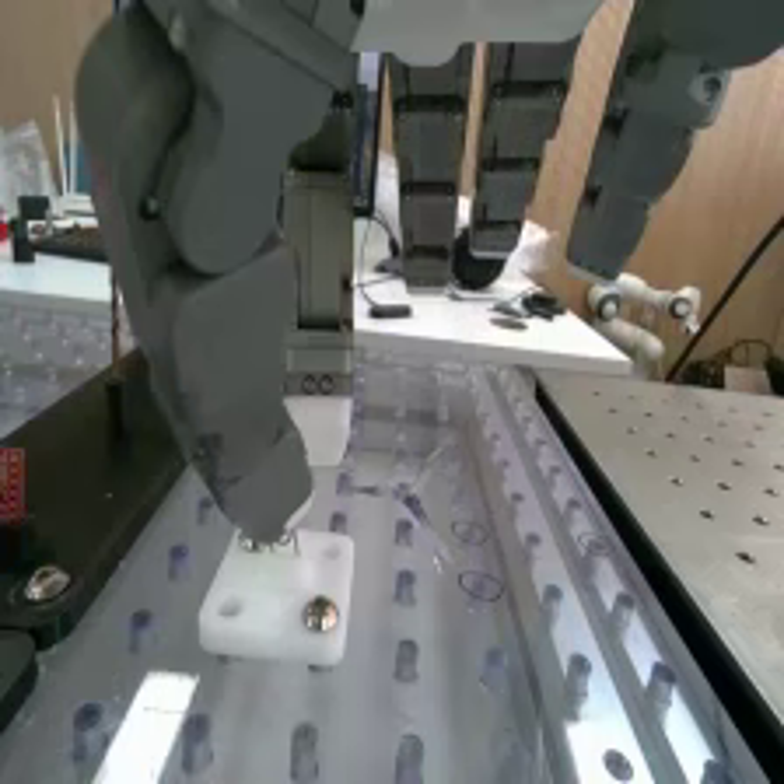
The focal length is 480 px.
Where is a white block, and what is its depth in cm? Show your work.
Pixel: (281, 600)
Opposite edges: (210, 586), (349, 602)
Size in the image = sqrt((349 - 210)^2 + (602 - 586)^2) = 140 px
Actual size: about 3.9 cm
Depth = focal length * actual size / size in the image = 480 * 3.9 / 140 = 13.4 cm
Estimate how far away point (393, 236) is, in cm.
101.2
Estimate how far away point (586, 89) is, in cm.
234.2
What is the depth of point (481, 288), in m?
0.92
